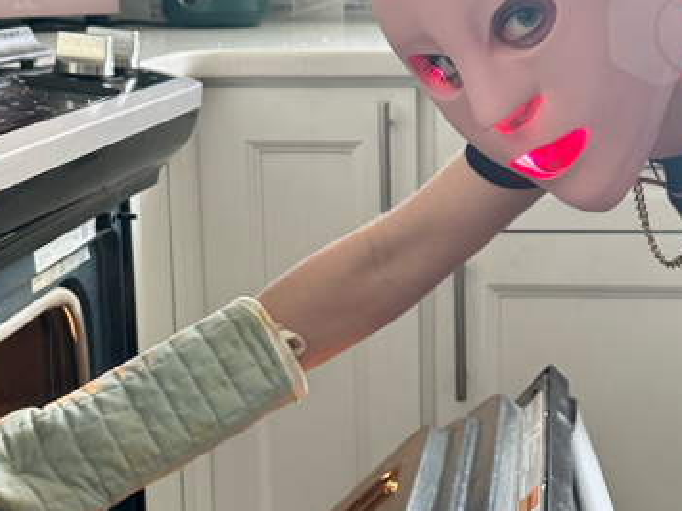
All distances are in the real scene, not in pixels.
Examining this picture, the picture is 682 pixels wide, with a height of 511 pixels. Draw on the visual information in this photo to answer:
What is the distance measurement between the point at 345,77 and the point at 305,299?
23.1 inches

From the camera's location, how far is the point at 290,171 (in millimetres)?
1440

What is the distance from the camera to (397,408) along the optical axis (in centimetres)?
149

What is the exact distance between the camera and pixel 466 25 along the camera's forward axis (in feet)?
2.05

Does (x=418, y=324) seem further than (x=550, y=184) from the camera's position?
Yes

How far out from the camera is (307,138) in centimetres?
142

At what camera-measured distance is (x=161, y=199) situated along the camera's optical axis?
143 centimetres

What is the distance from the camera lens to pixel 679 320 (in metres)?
1.43

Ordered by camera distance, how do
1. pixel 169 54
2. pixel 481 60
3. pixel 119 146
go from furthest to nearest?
pixel 169 54 → pixel 119 146 → pixel 481 60

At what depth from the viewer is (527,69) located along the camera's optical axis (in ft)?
2.06

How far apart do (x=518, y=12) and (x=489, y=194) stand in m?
0.25

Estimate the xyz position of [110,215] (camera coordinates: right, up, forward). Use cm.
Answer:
(-18, 3, 105)

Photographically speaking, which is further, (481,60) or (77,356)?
(77,356)

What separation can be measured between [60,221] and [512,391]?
71 centimetres

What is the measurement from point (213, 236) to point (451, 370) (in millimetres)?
307

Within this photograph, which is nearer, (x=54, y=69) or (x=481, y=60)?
(x=481, y=60)

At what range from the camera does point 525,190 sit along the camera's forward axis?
0.86 m

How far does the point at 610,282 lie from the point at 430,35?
83 centimetres

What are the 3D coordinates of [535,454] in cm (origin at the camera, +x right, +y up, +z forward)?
(12, -12, 81)

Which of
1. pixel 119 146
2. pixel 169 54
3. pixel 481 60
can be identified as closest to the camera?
pixel 481 60

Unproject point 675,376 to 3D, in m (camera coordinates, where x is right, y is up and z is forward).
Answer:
(0.37, -0.14, 1.44)

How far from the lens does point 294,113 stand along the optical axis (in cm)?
142

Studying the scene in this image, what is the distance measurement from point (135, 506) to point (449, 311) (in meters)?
0.48
